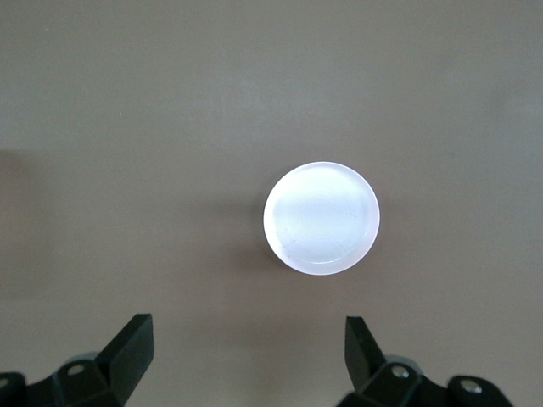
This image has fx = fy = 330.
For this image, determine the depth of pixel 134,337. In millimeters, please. 129 mm
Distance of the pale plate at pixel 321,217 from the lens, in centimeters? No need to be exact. 54 cm
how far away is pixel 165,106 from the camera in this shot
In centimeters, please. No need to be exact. 52 cm
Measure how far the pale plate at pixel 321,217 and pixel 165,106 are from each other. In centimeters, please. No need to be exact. 31 cm
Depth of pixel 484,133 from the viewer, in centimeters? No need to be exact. 52 cm
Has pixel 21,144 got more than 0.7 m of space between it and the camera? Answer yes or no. No
